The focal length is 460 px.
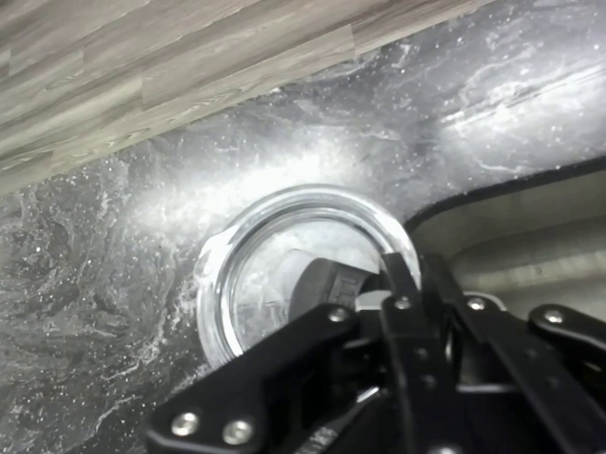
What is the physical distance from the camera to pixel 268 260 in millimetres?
216

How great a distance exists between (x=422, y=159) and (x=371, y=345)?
0.345ft

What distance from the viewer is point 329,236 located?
207 mm

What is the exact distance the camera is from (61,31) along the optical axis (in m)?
1.839

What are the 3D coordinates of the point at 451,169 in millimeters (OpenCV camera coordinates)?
(63, -24, 192)

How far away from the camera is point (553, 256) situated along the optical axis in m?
0.276

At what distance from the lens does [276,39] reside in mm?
1327

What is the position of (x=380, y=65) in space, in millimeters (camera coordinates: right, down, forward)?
(37, -77, 220)

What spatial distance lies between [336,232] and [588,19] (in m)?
0.135

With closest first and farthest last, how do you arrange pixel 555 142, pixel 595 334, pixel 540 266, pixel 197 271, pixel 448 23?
pixel 595 334 < pixel 555 142 < pixel 448 23 < pixel 197 271 < pixel 540 266

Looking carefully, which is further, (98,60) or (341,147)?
(98,60)

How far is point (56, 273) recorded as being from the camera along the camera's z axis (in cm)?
29.1

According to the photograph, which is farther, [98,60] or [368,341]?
[98,60]

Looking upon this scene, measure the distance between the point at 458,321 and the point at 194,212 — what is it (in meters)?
0.166

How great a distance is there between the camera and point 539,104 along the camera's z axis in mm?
182

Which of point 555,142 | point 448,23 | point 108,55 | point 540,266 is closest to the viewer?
point 555,142

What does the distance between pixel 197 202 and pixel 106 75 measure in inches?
63.63

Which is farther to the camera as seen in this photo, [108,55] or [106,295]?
[108,55]

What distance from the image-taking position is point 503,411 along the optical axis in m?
0.087

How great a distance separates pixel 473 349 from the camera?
0.113 m

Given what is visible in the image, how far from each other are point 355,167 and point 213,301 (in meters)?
0.089

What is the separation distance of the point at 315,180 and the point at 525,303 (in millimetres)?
164

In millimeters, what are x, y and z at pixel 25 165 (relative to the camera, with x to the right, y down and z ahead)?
(-998, -222, 1741)
